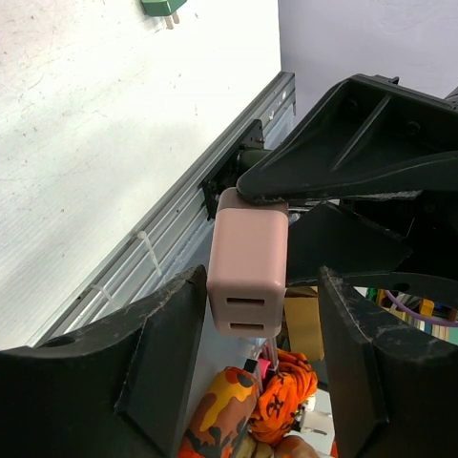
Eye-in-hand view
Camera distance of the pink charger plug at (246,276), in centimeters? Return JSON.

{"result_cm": 12.1}

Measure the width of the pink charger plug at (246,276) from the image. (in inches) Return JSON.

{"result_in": 1.0}

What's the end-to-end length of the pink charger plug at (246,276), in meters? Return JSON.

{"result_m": 0.049}

